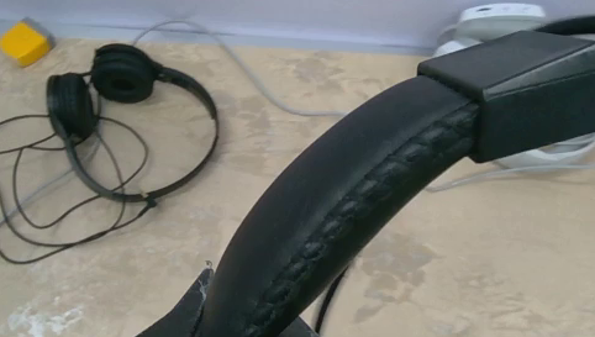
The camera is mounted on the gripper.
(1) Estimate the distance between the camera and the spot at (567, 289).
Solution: approx. 22.5 inches
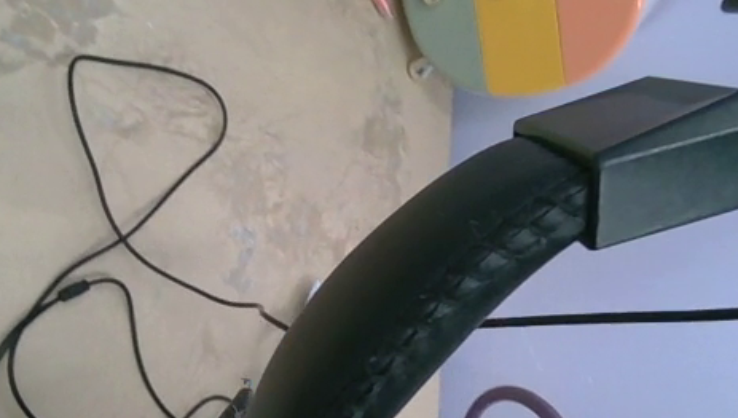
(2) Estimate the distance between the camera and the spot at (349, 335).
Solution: approx. 3.2 inches
